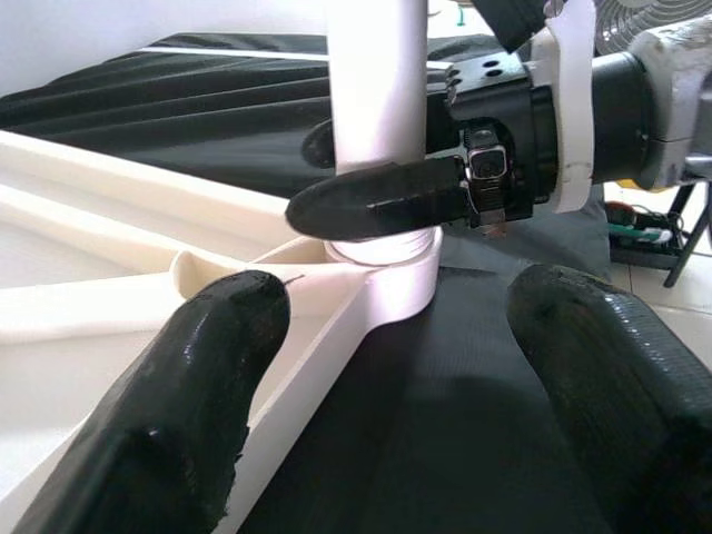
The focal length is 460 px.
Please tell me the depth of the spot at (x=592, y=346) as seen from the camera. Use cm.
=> 7.1 cm.
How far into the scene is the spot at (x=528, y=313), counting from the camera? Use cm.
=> 8.8 cm.
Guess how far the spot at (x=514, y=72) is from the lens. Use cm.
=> 15.1 cm.
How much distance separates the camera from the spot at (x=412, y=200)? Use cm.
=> 15.8 cm.
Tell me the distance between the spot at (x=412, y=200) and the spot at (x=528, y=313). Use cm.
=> 7.9 cm.
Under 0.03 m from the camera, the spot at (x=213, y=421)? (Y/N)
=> N.
